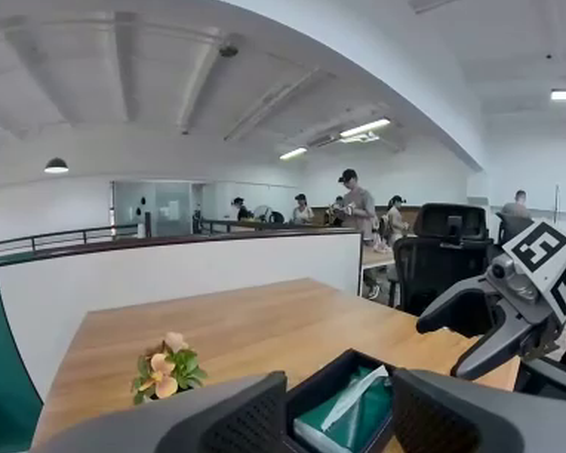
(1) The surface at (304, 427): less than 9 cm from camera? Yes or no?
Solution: no
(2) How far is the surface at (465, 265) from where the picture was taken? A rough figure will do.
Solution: around 77 cm
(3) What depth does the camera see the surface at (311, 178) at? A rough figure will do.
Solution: around 626 cm
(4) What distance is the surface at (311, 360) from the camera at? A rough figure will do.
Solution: around 45 cm
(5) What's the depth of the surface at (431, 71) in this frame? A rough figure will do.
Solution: around 192 cm
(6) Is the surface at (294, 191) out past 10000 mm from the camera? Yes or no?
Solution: no
